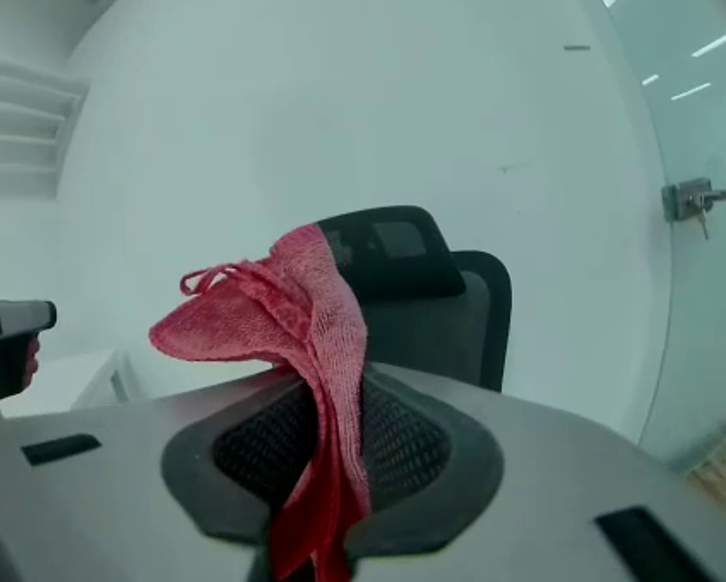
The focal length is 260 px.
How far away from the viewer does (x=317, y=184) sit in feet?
1.945

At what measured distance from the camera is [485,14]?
38.8 cm

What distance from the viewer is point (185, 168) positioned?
25.44 inches

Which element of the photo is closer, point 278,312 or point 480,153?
point 278,312

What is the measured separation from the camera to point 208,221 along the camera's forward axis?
26.78 inches

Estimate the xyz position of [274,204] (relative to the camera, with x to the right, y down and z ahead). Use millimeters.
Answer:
(-233, -223, 628)

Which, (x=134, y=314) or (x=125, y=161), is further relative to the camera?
(x=134, y=314)

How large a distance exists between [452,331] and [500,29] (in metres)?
0.729

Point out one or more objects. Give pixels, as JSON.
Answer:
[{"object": "door handle", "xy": [697, 202]}]

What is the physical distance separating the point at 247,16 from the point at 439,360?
3.587 feet

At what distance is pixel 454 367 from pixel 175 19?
144.8 cm

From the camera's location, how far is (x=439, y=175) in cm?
53.8

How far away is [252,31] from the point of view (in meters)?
0.484

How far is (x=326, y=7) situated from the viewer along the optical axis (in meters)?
0.438

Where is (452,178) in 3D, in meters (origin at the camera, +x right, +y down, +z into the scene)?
(0.209, -0.247, 0.535)

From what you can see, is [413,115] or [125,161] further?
[125,161]

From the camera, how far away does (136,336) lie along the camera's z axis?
0.906m

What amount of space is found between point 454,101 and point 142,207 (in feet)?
3.495
